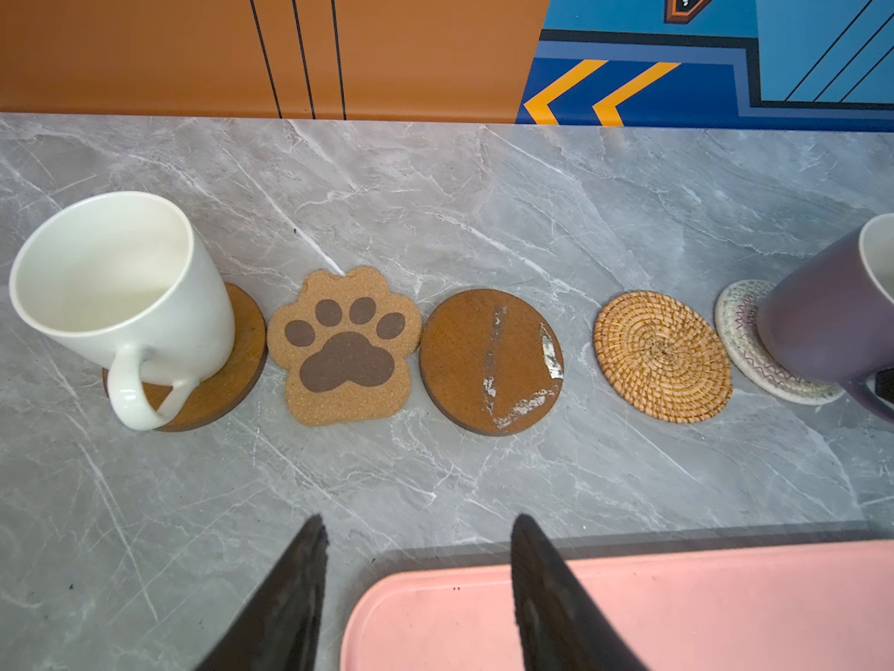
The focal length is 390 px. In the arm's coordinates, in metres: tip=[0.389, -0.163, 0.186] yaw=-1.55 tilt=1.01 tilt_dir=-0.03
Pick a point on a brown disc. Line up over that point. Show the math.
Brown disc: pixel (238, 361)
Going straight down, the gripper lands at: (392, 557)
Gap right in the image ≈ -0.114 m
Gap up in the image ≈ 0.115 m
Image right, in the arm's axes = (cos(yaw), sin(yaw)) = (cos(-1.55), sin(-1.55)) = (0.021, -1.000)
Image up, in the arm's axes = (-sin(yaw), cos(yaw)) = (1.000, 0.021)
Move = gap right · image right + gap up · image up = -0.114 · (0.021, -1.000) + 0.115 · (1.000, 0.021) = (0.113, 0.116) m
New position = tip + move = (0.389, -0.163) + (0.113, 0.116) = (0.502, -0.047) m
Length of the move = √(0.113² + 0.116²) = 0.162 m
Lined up before the move (within 0.02 m)? 0.162 ≥ 0.02, so no
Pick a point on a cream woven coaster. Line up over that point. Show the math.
Cream woven coaster: pixel (745, 336)
Going straight down, the gripper lands at: (392, 557)
Gap right in the image ≈ 0.284 m
Gap up in the image ≈ 0.144 m
Image right, in the arm's axes = (cos(yaw), sin(yaw)) = (cos(-1.55), sin(-1.55)) = (0.021, -1.000)
Image up, in the arm's axes = (-sin(yaw), cos(yaw)) = (1.000, 0.021)
Move = gap right · image right + gap up · image up = 0.284 · (0.021, -1.000) + 0.144 · (1.000, 0.021) = (0.150, -0.281) m
New position = tip + move = (0.389, -0.163) + (0.150, -0.281) = (0.539, -0.444) m
Length of the move = √(0.150² + (-0.281)²) = 0.319 m
Lined up before the move (within 0.02 m)? 0.319 ≥ 0.02, so no
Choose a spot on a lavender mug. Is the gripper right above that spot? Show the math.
Lavender mug: pixel (829, 330)
Going straight down, the gripper lands at: (392, 557)
Gap right in the image ≈ 0.276 m
Gap up in the image ≈ 0.115 m
Image right, in the arm's axes = (cos(yaw), sin(yaw)) = (cos(-1.55), sin(-1.55)) = (0.021, -1.000)
Image up, in the arm's axes = (-sin(yaw), cos(yaw)) = (1.000, 0.021)
Move = gap right · image right + gap up · image up = 0.276 · (0.021, -1.000) + 0.115 · (1.000, 0.021) = (0.121, -0.274) m
New position = tip + move = (0.389, -0.163) + (0.121, -0.274) = (0.510, -0.437) m
Length of the move = √(0.121² + (-0.274)²) = 0.300 m
Lined up (within 0.02 m)? 0.300 ≥ 0.02, so no
